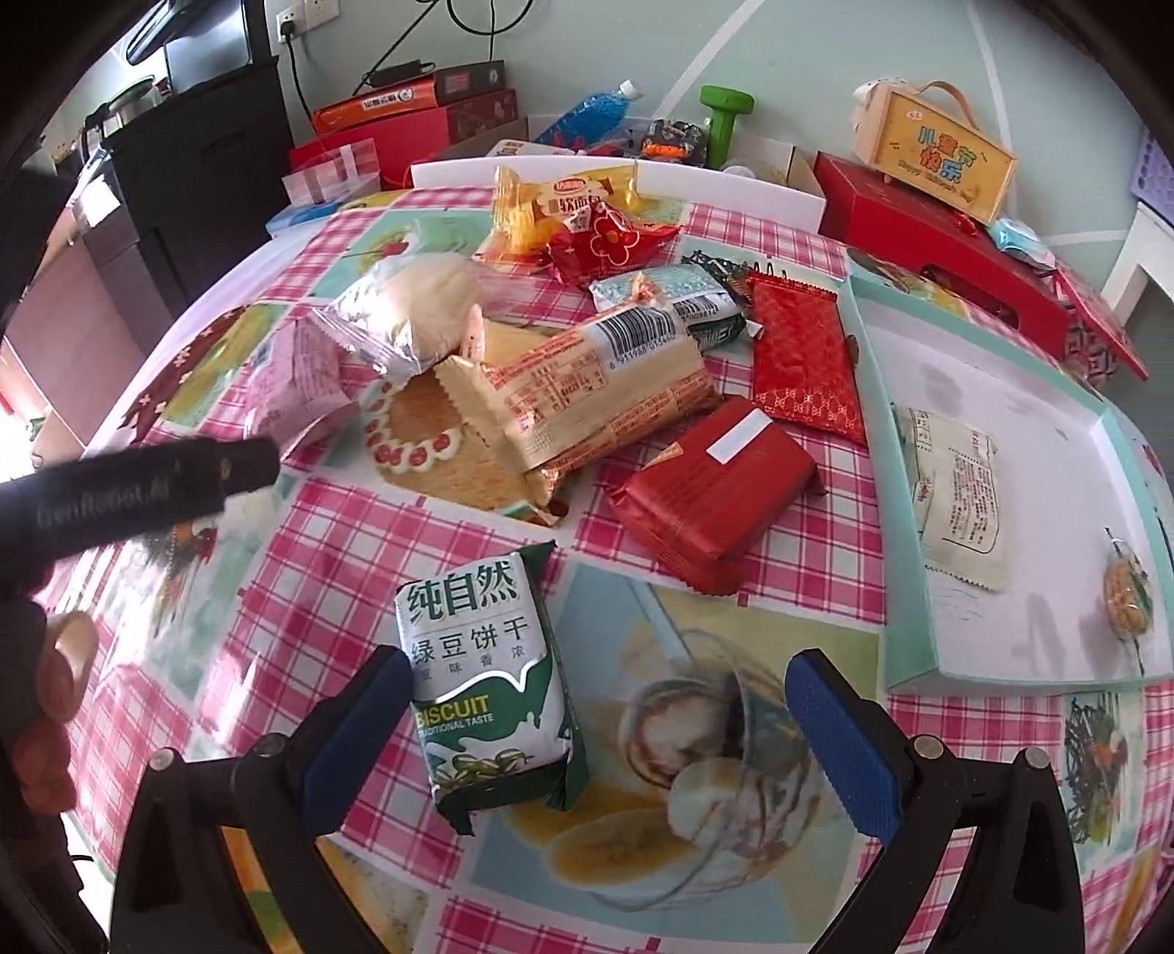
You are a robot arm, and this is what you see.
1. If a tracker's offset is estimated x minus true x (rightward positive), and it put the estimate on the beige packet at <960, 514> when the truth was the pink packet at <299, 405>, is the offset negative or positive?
positive
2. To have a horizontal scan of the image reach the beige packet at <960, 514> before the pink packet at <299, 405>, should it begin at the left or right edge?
right
